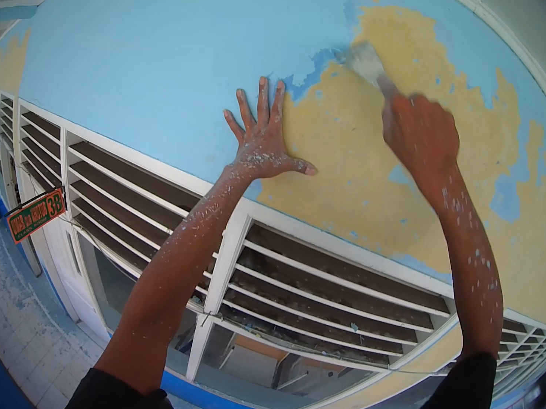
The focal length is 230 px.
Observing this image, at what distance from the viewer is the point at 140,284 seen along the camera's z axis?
0.680ft

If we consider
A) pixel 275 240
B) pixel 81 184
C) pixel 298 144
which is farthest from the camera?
pixel 81 184

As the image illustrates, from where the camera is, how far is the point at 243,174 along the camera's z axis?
328mm

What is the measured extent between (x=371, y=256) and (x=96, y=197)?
88.7 centimetres

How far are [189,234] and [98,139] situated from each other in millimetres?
544

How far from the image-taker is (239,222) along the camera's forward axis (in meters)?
0.50

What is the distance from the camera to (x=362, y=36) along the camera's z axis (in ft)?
0.97

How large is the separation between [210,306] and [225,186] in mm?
524

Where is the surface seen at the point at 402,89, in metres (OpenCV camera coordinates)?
(0.230, -0.202, 0.314)

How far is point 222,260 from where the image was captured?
1.863 ft

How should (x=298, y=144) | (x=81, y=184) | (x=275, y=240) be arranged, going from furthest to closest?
(x=81, y=184) → (x=275, y=240) → (x=298, y=144)

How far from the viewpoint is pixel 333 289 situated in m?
0.60

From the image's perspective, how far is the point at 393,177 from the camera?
0.39 meters

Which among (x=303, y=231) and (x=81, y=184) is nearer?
(x=303, y=231)

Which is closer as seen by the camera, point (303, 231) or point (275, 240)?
point (303, 231)

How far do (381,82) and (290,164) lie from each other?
20.4 centimetres

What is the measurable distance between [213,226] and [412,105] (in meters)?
0.28

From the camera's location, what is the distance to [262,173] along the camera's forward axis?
0.35 m

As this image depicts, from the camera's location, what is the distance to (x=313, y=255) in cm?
56.5

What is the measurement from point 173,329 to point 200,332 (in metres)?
0.68

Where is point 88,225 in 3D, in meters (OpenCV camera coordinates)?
(-0.776, 0.091, 0.719)

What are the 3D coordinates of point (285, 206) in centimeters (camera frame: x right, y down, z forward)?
(2.6, 0.4, 45.9)
